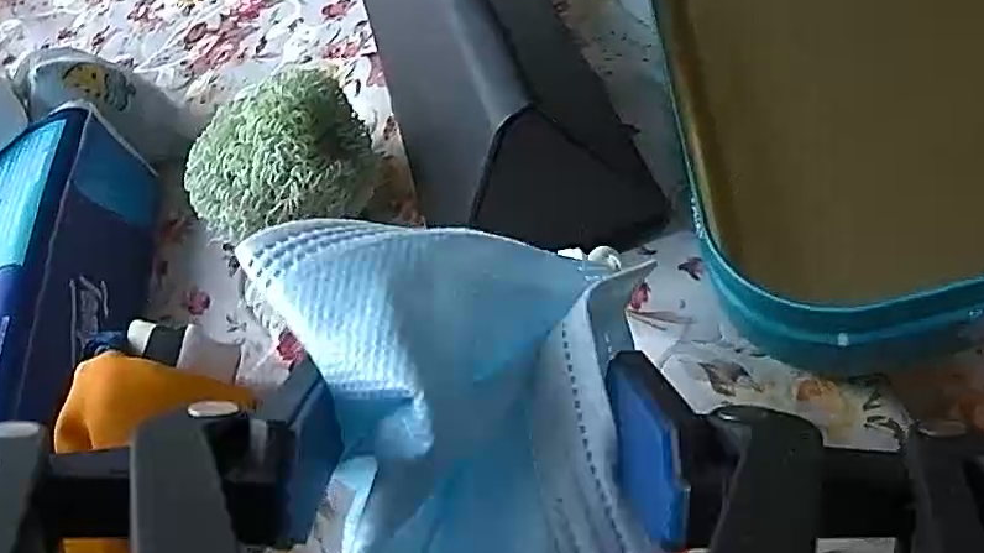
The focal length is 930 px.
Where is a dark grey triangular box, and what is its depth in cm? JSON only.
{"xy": [518, 142], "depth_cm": 21.0}
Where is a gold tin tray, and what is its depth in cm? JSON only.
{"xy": [972, 20], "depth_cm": 26.1}
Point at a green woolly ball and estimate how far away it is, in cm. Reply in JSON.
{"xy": [284, 149], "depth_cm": 26.0}
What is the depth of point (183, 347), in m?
0.236
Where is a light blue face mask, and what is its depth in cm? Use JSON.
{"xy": [464, 349], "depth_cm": 13.3}
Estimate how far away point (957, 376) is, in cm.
20.9
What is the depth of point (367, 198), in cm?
27.7
